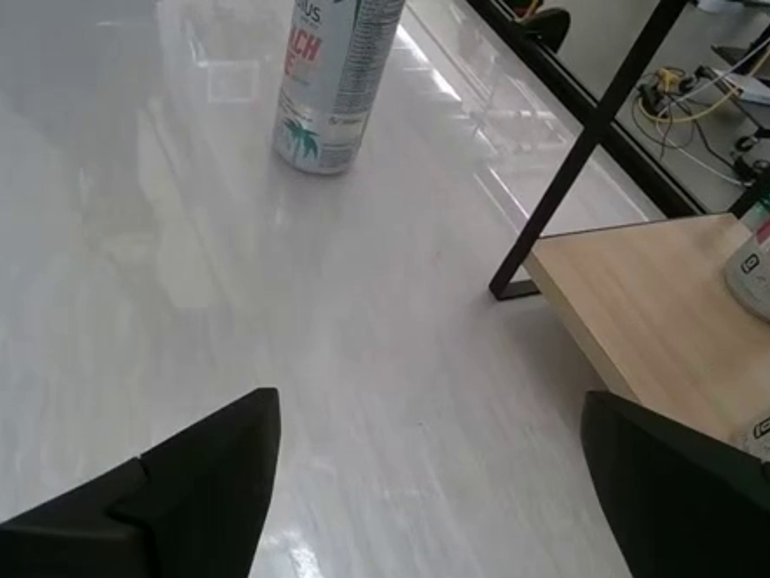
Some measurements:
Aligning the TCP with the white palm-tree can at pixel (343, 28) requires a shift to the left.
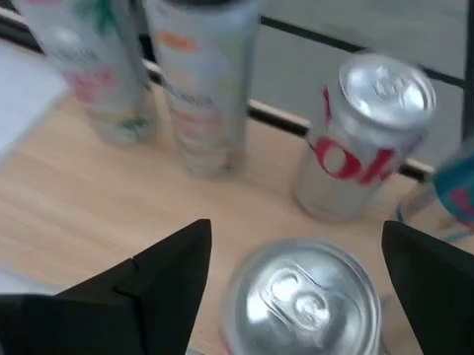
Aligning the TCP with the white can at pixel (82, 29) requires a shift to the left.
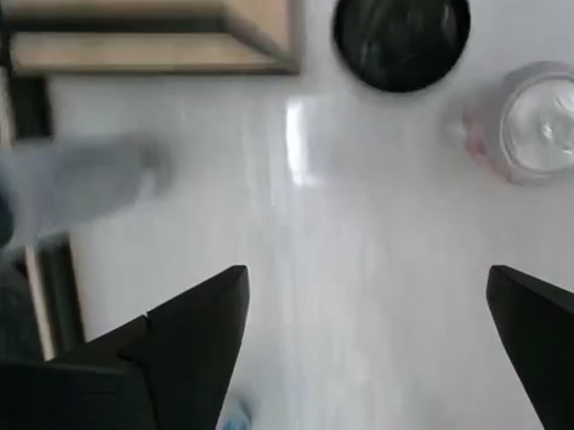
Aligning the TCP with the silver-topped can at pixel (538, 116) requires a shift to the right.
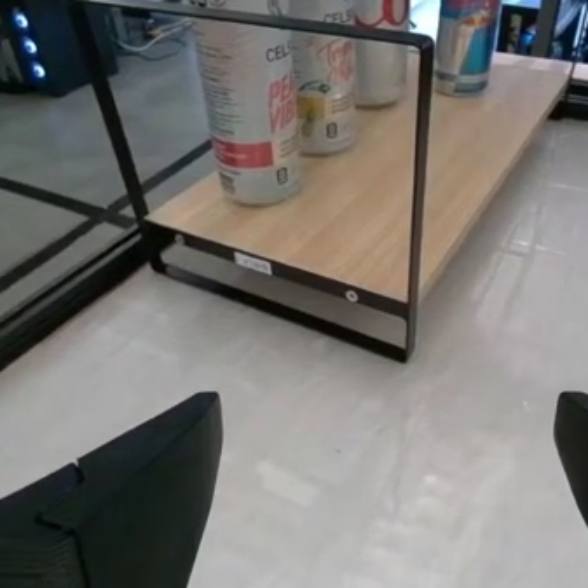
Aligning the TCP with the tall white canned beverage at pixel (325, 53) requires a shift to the left.
